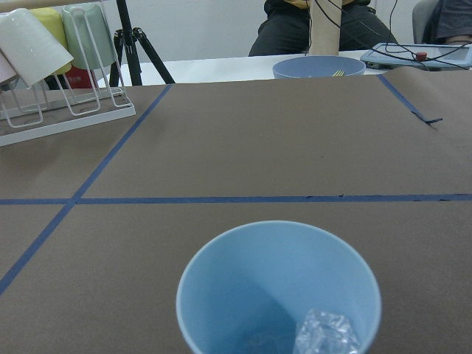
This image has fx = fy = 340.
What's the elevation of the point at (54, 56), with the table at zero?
~10.8 cm
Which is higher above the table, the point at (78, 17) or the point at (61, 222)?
The point at (78, 17)
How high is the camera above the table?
~19.2 cm
